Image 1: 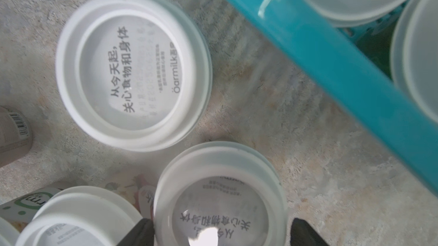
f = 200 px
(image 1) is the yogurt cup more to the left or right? left
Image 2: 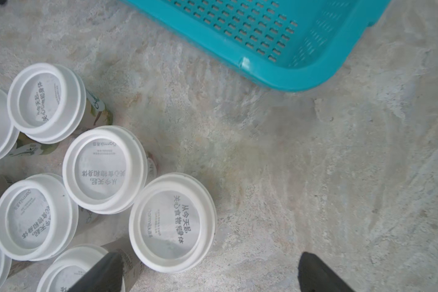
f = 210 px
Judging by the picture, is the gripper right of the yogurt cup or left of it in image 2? right
